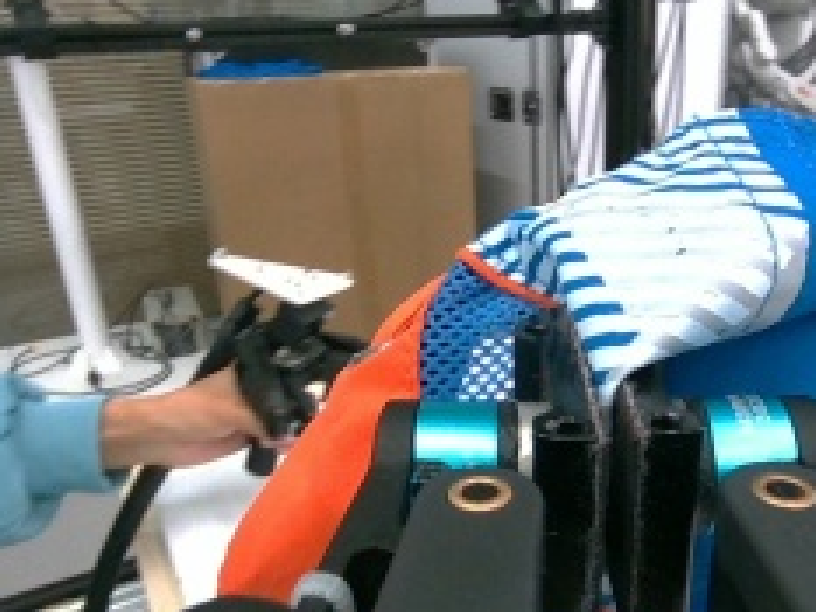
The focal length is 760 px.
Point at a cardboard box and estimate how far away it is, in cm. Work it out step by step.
Position in the image: (330, 187)
Opposite edges: (208, 212), (473, 194)
Size in the image = sqrt((473 - 208)^2 + (212 - 194)^2) = 266 px
Actual size ≈ 74.6 cm
Distance = focal length * actual size / size in the image = 760 * 74.6 / 266 = 213.1 cm
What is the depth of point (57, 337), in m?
2.655
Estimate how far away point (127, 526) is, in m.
0.560
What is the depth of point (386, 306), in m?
2.281
